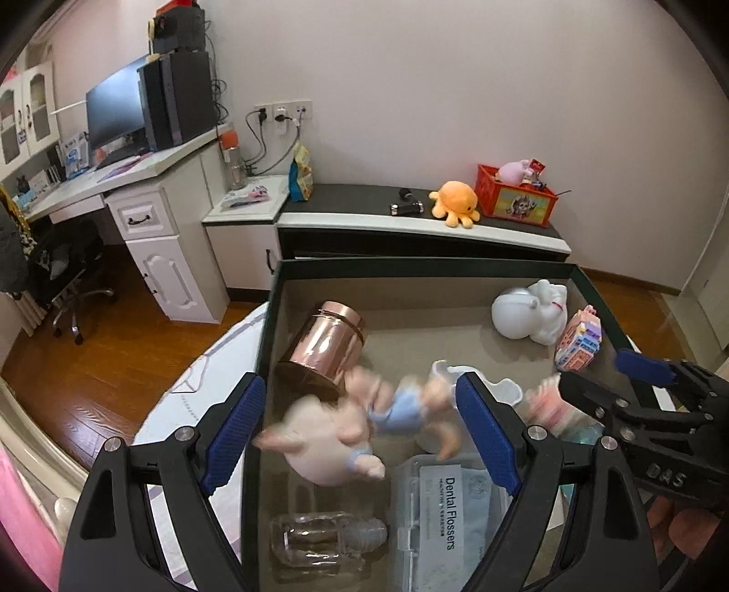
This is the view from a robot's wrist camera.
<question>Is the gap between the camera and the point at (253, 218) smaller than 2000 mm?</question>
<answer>yes</answer>
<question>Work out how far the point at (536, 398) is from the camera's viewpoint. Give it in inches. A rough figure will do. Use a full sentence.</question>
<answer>From where the picture was taken, the point at (536, 398) is about 6 in away.</answer>
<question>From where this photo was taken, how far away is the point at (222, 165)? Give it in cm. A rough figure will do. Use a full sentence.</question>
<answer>Relative to the camera, the point at (222, 165) sits at a depth of 98 cm.</answer>
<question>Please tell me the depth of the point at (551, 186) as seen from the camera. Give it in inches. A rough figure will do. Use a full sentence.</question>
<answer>The depth of the point at (551, 186) is 42 in.</answer>
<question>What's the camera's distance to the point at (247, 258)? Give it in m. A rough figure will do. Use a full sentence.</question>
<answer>In this image, the depth of the point at (247, 258) is roughly 1.04 m.</answer>
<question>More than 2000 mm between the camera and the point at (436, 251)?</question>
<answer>no</answer>
